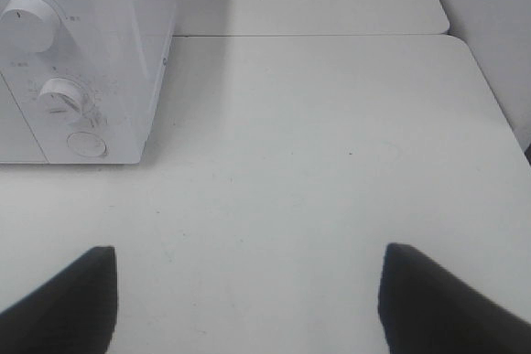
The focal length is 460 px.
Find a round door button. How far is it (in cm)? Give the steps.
Location: (87, 144)
Opposite edges: (69, 145), (105, 145)
Span in pixels = 105 - 69 = 36 px
Actual span ~ 3.5 cm
Depth = focal length * actual span / span in pixels = 460 * 3.5 / 36 = 44.7 cm
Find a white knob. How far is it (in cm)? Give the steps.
Location: (32, 23)
Opposite edges: (17, 47), (41, 0)
Span in pixels = sqrt((41 - 17)**2 + (47 - 0)**2) = 53 px
Actual span ~ 3.9 cm
Depth = focal length * actual span / span in pixels = 460 * 3.9 / 53 = 33.8 cm
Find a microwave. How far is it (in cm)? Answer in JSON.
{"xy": [64, 37], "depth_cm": 34.9}
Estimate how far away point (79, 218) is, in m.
0.444
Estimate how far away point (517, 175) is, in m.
0.475
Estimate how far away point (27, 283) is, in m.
0.401
